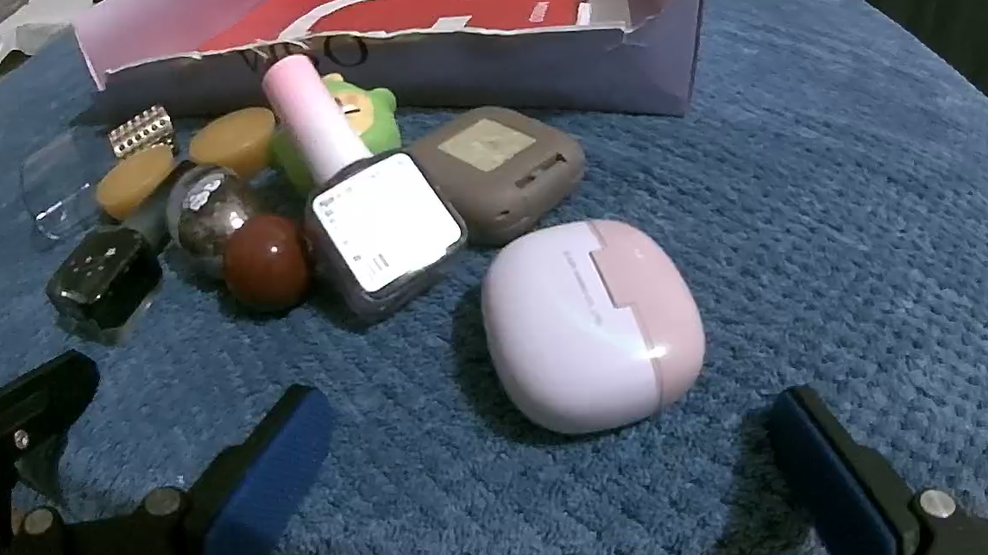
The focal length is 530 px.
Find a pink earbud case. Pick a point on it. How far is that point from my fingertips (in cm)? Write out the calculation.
Where the fingertips would meet: pixel (553, 386), depth ~ 12.9 cm
Pink earbud case: pixel (592, 337), depth ~ 10.2 cm
Ahead = object depth - fingertip depth = 10.2 - 12.9 = -2.7 cm
Right of the fingertips ~ 0.7 cm
Down from the fingertips ~ -1.8 cm
Total distance = sqrt(ahead**2 + right**2 + down**2) = sqrt((-2.7)**2 + 0.7**2 + (-1.8)**2) = 3.3 cm
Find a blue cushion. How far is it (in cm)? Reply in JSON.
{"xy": [851, 177], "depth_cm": 18.1}
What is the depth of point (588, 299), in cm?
10.8
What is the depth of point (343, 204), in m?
0.12
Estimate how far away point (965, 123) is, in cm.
22.5
